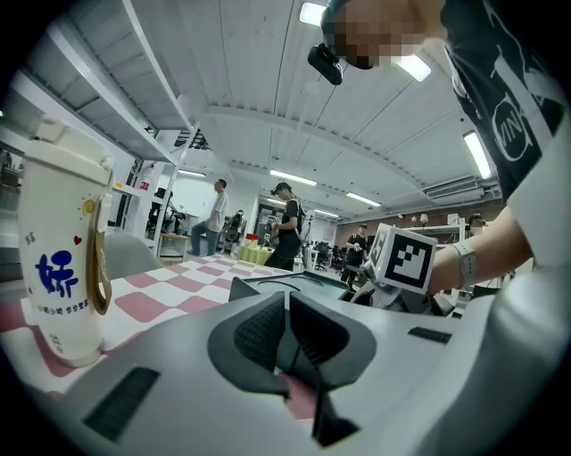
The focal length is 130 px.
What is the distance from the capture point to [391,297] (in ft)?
0.404

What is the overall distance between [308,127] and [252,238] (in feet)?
6.664

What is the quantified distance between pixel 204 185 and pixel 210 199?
0.564 metres

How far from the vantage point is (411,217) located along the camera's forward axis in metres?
3.613

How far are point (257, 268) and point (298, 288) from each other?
1.264 feet

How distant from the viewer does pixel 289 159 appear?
3.238 metres

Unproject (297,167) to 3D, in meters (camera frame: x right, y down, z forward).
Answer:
(0.315, -1.646, 3.541)

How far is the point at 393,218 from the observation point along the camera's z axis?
4.190 m

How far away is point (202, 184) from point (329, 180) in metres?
4.350

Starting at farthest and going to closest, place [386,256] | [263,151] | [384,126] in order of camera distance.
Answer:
1. [263,151]
2. [384,126]
3. [386,256]

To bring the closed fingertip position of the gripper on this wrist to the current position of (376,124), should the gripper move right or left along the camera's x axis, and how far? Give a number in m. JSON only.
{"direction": "right", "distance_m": 1.401}

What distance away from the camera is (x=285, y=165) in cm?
353.1

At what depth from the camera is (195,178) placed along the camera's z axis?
428.4 cm

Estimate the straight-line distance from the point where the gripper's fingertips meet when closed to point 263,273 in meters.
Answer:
0.476

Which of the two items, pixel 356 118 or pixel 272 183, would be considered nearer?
pixel 356 118

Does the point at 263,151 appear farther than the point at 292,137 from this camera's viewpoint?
Yes

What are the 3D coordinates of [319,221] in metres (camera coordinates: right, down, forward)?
(1.307, -0.228, 5.130)

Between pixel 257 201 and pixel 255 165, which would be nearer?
pixel 255 165

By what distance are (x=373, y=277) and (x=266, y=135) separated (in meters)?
3.111

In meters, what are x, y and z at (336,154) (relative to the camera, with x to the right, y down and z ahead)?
(1.101, -1.586, 2.625)

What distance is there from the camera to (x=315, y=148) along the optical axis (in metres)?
2.597

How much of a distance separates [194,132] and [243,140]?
5.956 feet

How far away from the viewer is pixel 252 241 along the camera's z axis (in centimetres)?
184.8

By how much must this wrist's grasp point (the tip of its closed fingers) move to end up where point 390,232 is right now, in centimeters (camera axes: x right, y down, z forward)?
(11.1, -4.8, 2.2)

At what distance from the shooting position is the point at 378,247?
0.536 ft

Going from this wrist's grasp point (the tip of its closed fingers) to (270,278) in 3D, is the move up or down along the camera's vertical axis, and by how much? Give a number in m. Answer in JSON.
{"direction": "down", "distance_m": 0.058}

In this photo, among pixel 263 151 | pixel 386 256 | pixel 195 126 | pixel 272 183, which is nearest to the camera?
pixel 386 256
